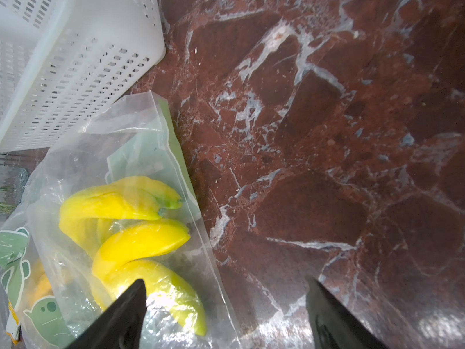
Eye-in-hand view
Query: which is further from the gripper's fingertips, the bag near (107, 211) or the banana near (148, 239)? give the object's name.
Result: The bag.
Query: Which vertical direction in the image takes the gripper toward the white slotted basket near (67, 53), down or up?
Result: Up.
Query: The white slotted basket near (67, 53) stays put; if you carried the banana there, would you move it right or left across the image?
Result: Left.
Query: Does 30 centimetres of forward motion undershoot the white slotted basket near (67, 53), in terms of where the gripper's fingertips end up? (Y/N)
Result: N.
